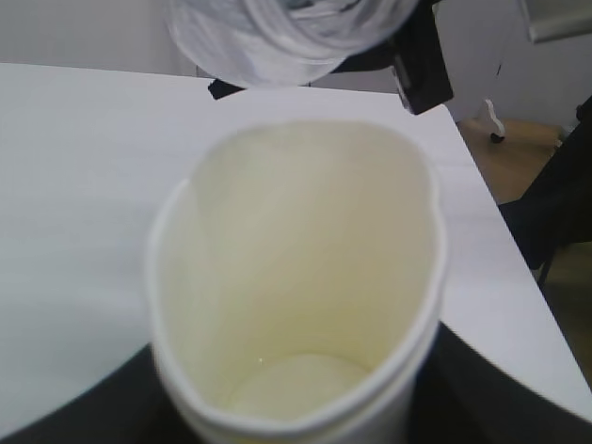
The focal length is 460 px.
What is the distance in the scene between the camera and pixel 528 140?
172.3 cm

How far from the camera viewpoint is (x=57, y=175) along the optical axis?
1.069 feet

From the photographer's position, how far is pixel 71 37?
0.79 metres

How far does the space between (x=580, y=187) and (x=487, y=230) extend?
0.62m

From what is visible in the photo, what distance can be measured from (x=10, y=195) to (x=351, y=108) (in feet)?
0.95

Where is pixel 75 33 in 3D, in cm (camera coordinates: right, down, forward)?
(-38.3, -32.9, 80.4)

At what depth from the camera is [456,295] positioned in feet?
0.85

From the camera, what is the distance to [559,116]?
177.1 cm

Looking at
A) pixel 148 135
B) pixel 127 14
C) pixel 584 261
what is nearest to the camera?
pixel 148 135

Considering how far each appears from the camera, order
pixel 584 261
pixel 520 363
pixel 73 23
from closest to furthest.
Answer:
pixel 520 363, pixel 73 23, pixel 584 261

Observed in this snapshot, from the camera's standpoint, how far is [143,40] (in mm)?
1053

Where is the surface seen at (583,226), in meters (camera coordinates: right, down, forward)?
(0.517, 0.007, 0.841)

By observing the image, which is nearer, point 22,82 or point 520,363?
point 520,363

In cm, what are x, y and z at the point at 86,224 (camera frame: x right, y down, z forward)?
(-12.9, 0.1, 28.8)

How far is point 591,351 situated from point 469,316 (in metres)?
0.97

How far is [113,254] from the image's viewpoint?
269mm

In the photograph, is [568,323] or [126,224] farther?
[568,323]

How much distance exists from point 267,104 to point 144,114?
0.369 ft

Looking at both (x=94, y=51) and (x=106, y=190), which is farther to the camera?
(x=94, y=51)

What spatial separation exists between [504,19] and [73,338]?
1.64 meters

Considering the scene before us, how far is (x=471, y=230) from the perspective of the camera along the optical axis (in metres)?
0.31

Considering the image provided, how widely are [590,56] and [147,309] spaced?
188.7 centimetres

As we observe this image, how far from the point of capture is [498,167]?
61.64 inches
